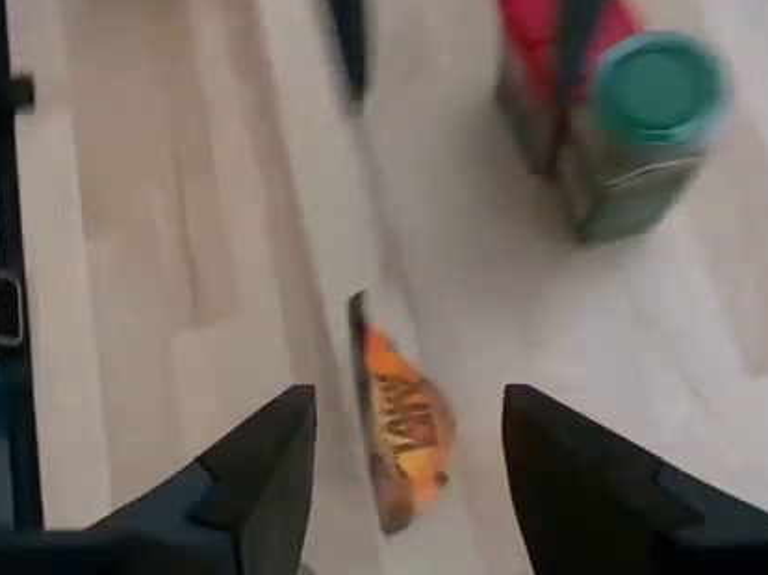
range to the green-lidded jar @ x=648, y=123: 204 millimeters.
the green-lidded jar @ x=648, y=123 width across: 52 millimeters.
